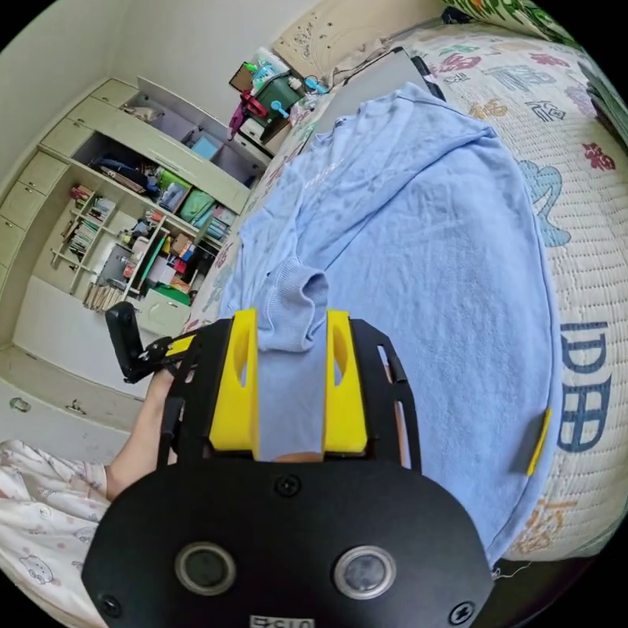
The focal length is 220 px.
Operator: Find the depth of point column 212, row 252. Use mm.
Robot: 3259 mm
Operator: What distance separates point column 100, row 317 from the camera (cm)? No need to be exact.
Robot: 260 cm
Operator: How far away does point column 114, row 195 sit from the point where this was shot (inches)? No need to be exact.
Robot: 92 in
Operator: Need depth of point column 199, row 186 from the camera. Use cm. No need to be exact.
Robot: 298 cm
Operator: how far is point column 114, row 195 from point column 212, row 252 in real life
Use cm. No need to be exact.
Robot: 204 cm
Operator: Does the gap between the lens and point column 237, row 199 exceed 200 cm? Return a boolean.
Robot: true
